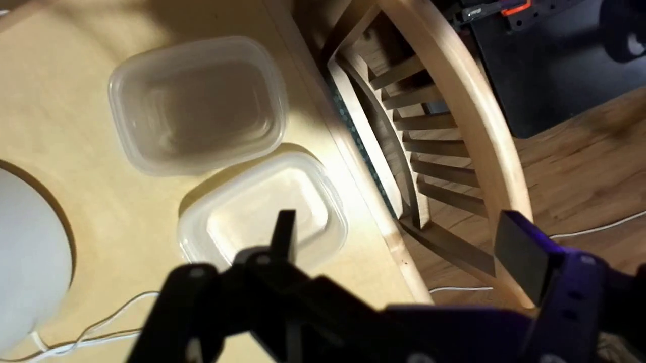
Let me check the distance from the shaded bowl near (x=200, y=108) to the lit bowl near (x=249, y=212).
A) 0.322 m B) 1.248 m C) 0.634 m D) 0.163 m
D)
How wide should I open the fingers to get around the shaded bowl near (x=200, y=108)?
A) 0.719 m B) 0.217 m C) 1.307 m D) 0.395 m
B)
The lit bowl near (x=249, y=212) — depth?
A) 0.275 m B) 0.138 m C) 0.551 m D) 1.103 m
C)
